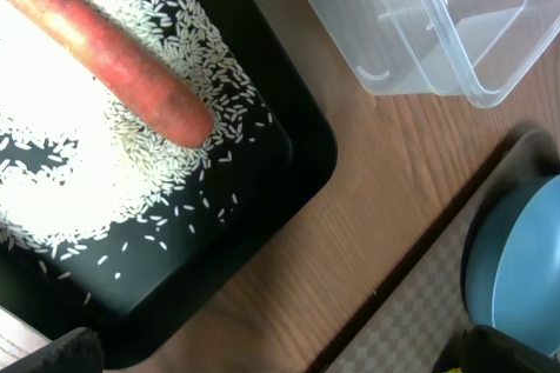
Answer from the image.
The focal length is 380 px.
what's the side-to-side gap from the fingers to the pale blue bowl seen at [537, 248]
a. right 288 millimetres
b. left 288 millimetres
a
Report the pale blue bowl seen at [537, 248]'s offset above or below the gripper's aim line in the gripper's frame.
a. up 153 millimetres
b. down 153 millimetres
b
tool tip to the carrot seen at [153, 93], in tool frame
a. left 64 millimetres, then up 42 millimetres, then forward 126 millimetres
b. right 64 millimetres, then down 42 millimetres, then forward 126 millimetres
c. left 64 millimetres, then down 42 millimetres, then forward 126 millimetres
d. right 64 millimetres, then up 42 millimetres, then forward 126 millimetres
a
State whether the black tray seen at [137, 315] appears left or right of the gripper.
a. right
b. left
b
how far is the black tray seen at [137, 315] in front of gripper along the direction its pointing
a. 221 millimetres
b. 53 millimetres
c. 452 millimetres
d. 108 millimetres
d
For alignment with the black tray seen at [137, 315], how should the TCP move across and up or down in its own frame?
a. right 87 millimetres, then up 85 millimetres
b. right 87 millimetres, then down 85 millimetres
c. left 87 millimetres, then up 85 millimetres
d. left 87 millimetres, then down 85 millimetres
d
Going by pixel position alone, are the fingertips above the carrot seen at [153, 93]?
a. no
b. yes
a
